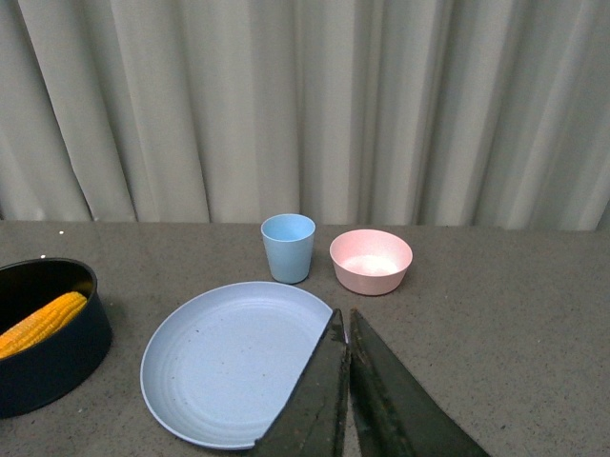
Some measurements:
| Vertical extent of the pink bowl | 1.9 inches. |
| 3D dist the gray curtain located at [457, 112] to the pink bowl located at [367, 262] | 11.5 inches. |
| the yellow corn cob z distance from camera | 17.0 inches. |
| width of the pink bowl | 4.4 inches. |
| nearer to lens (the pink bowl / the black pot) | The black pot. |
